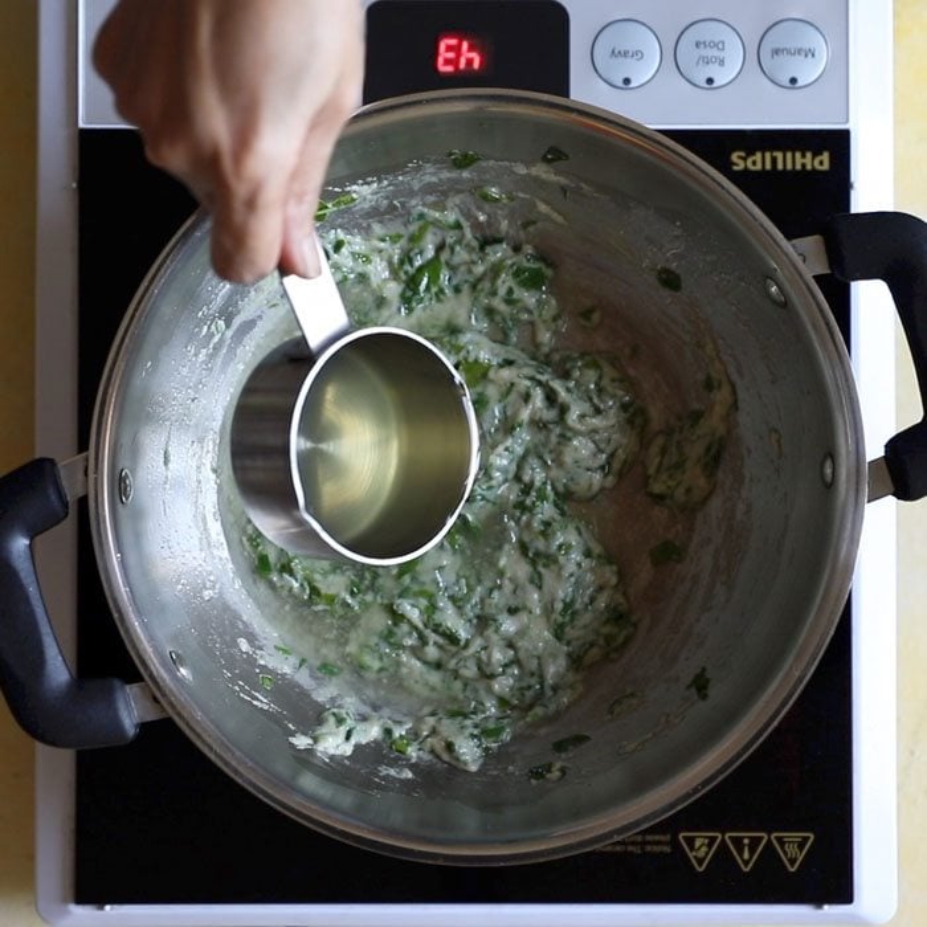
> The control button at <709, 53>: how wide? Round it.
Something like 2 cm.
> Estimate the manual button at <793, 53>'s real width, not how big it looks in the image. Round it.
About 2 cm, judging by the image.
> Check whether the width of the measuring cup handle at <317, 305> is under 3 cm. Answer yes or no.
Yes
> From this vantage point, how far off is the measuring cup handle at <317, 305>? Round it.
Maybe 57 cm.
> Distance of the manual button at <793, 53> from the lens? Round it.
About 58 cm from the camera.
